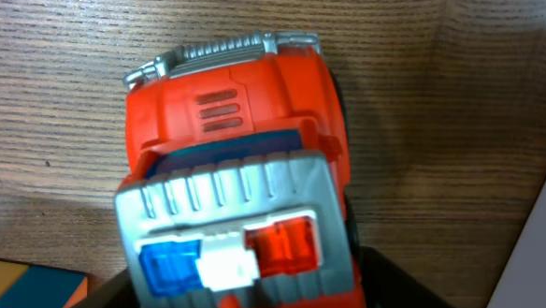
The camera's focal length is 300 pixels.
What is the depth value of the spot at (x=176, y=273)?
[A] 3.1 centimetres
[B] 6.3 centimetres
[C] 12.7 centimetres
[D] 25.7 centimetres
[B]
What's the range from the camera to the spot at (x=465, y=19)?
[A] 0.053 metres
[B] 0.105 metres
[B]
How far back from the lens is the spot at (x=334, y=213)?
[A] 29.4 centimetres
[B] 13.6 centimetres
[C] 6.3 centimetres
[C]
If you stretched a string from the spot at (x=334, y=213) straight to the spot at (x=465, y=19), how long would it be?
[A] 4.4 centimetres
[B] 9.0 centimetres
[B]
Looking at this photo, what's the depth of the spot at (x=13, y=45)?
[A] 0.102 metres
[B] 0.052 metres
[A]
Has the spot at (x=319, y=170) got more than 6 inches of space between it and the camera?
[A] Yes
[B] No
[B]
